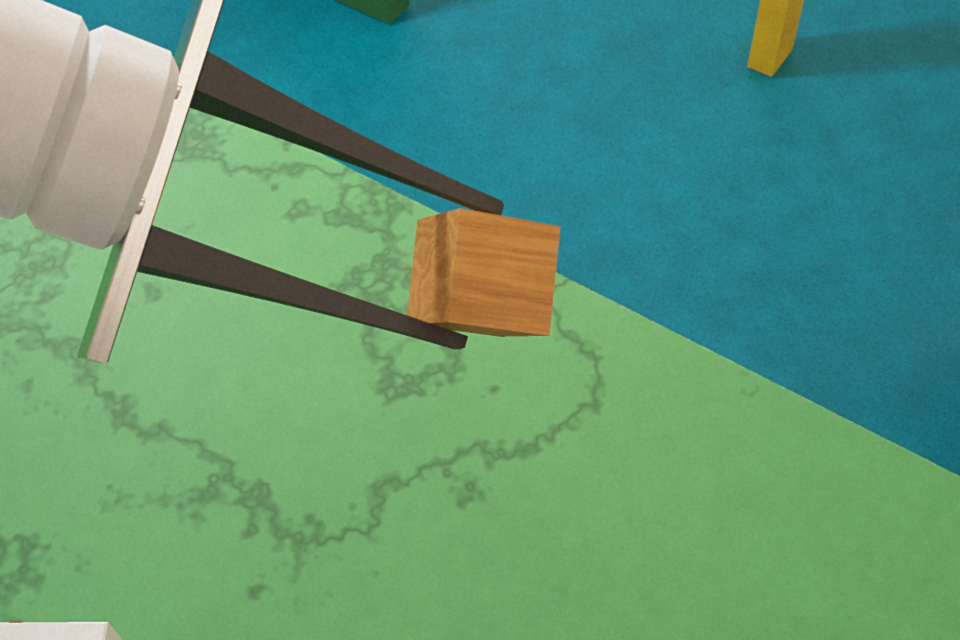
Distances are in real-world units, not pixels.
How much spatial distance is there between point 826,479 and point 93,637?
0.312 metres

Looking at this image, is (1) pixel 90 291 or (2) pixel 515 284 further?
(1) pixel 90 291

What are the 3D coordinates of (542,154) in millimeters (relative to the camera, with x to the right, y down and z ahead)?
(87, -232, 1659)

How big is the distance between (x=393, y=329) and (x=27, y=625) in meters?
0.186

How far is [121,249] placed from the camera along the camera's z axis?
1.072 ft

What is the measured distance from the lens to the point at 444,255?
370 mm

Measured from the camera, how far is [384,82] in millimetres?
1753

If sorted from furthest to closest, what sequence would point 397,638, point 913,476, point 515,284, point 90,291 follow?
1. point 90,291
2. point 913,476
3. point 397,638
4. point 515,284

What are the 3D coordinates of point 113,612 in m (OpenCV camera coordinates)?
(-0.155, 0.124, 0.502)

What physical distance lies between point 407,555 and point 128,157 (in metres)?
0.255

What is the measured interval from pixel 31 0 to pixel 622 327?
13.19 inches

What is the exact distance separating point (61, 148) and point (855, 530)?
1.199ft

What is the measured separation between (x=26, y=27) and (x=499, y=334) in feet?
0.566

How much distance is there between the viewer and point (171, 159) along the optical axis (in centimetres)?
33.3

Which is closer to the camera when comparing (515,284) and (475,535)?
(515,284)

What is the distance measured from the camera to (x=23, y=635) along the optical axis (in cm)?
42.9

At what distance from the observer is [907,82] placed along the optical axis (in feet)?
5.625

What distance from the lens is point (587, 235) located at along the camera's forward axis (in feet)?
5.159

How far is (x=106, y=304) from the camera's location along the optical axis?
1.064ft

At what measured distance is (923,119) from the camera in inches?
65.81

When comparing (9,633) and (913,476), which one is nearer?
(9,633)

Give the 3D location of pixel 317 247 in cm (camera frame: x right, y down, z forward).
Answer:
(-8.4, -3.7, 61.3)

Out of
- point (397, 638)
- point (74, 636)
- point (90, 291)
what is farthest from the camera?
point (90, 291)
